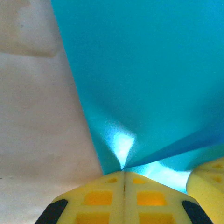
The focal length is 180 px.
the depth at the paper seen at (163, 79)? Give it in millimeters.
~78 mm

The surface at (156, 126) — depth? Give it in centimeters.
~8.6 cm

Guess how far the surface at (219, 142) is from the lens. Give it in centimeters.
~10.5 cm

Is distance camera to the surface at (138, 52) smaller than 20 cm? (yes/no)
yes

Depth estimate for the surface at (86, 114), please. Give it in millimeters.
~73 mm

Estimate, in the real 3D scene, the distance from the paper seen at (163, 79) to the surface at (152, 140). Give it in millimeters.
~30 mm

